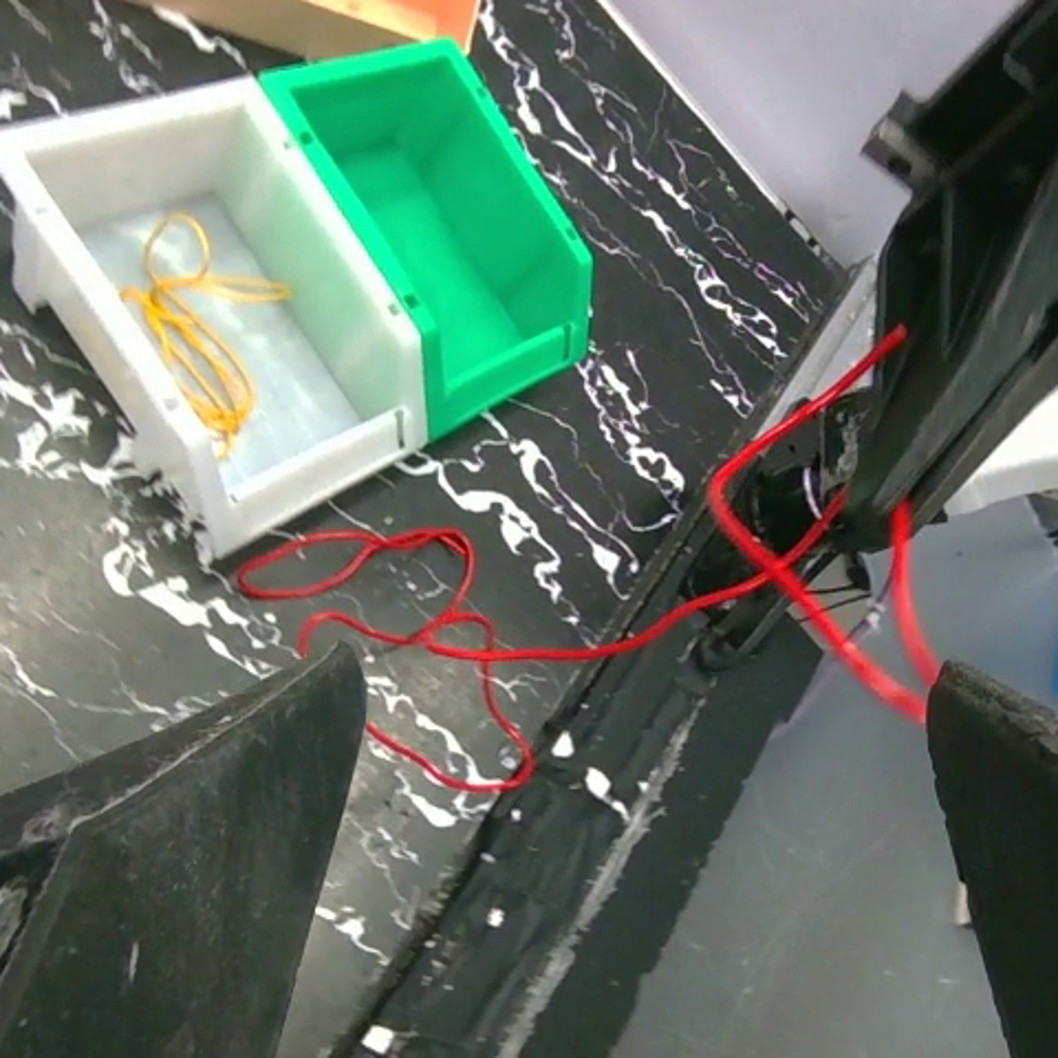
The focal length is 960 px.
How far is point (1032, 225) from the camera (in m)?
0.18
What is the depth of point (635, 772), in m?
0.55
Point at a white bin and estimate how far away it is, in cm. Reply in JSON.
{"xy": [190, 153], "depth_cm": 44.3}
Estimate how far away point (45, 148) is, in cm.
37.4
